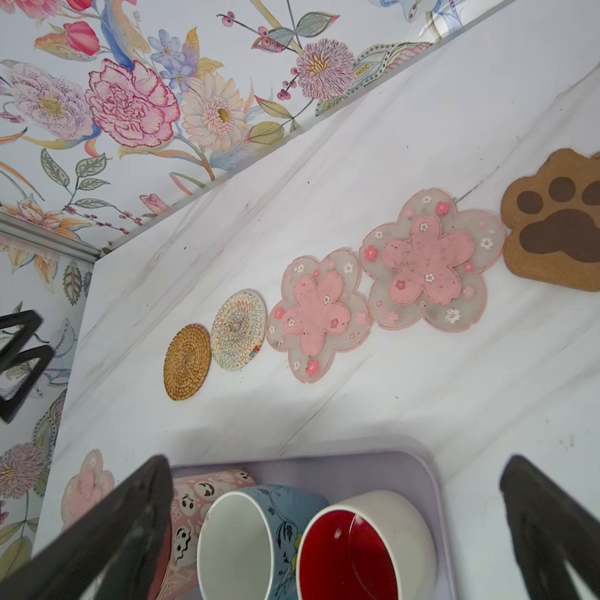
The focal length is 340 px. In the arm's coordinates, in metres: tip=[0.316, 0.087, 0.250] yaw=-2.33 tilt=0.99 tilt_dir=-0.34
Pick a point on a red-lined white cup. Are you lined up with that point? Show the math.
Red-lined white cup: at (367, 548)
Where the gripper would land, going straight down: (478, 448)
Gap right in the picture ≈ -0.102 m
Gap up in the picture ≈ -0.075 m
Picture right, in the arm's axes = (cos(yaw), sin(yaw)) = (cos(-2.33), sin(-2.33)) = (-0.688, -0.725)
Picture up, in the arm's axes = (-sin(yaw), cos(yaw)) = (0.725, -0.688)
Move = gap right × picture right + gap up × picture up = -0.102 × (-0.688, -0.725) + (-0.075) × (0.725, -0.688) = (0.016, 0.126) m
Goal = tip + move = (0.316, 0.087) + (0.016, 0.126) = (0.332, 0.213) m
Distance to move = √(0.016² + 0.126²) = 0.127 m
Lined up (within 0.02 m)? 0.127 ≥ 0.02, so no
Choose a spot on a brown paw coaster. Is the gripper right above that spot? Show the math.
Brown paw coaster: at (580, 211)
Where the gripper would land, going straight down: (478, 448)
Gap right in the picture ≈ 0.115 m
Gap up in the picture ≈ 0.175 m
Picture right, in the arm's axes = (cos(yaw), sin(yaw)) = (cos(-2.33), sin(-2.33)) = (-0.688, -0.725)
Picture up, in the arm's axes = (-sin(yaw), cos(yaw)) = (0.725, -0.688)
Move = gap right × picture right + gap up × picture up = 0.115 × (-0.688, -0.725) + 0.175 × (0.725, -0.688) = (0.048, -0.204) m
Goal = tip + move = (0.316, 0.087) + (0.048, -0.204) = (0.364, -0.117) m
Distance to move = √(0.048² + (-0.204)²) = 0.210 m
Lined up (within 0.02 m)? 0.210 ≥ 0.02, so no
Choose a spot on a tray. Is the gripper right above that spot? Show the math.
Tray: at (337, 476)
Where the gripper would land, going straight down: (478, 448)
Gap right in the picture ≈ -0.134 m
Gap up in the picture ≈ -0.024 m
Picture right, in the arm's axes = (cos(yaw), sin(yaw)) = (cos(-2.33), sin(-2.33)) = (-0.688, -0.725)
Picture up, in the arm's axes = (-sin(yaw), cos(yaw)) = (0.725, -0.688)
Move = gap right × picture right + gap up × picture up = -0.134 × (-0.688, -0.725) + (-0.024) × (0.725, -0.688) = (0.075, 0.114) m
Goal = tip + move = (0.316, 0.087) + (0.075, 0.114) = (0.391, 0.201) m
Distance to move = √(0.075² + 0.114²) = 0.136 m
Lined up (within 0.02 m)? 0.136 ≥ 0.02, so no
